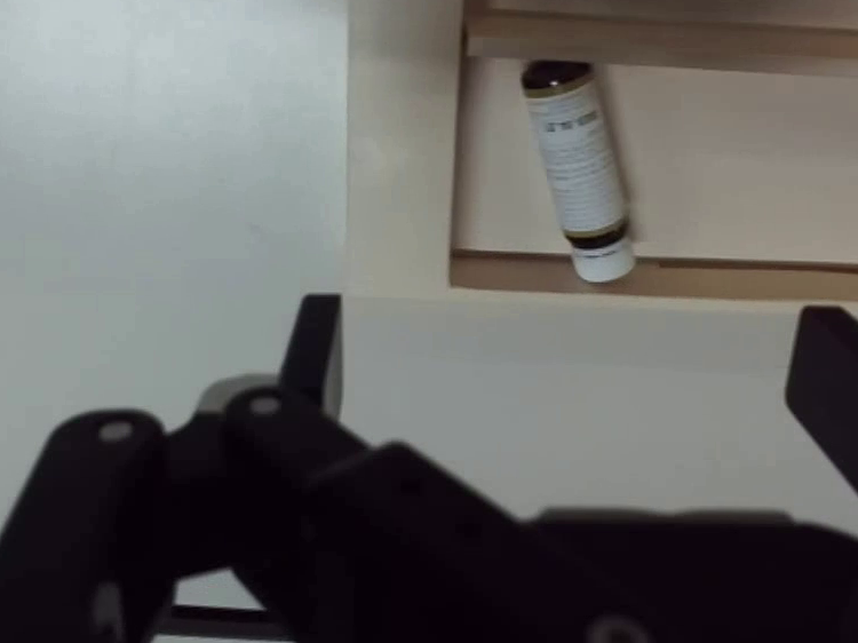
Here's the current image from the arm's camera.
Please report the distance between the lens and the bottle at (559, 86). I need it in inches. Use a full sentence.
Looking through the camera, the bottle at (559, 86) is about 10.7 inches away.

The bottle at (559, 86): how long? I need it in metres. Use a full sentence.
In real life, the bottle at (559, 86) is about 0.082 metres long.

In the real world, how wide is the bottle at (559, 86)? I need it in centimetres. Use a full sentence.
Width-wise, the bottle at (559, 86) comes in at 2.4 centimetres.

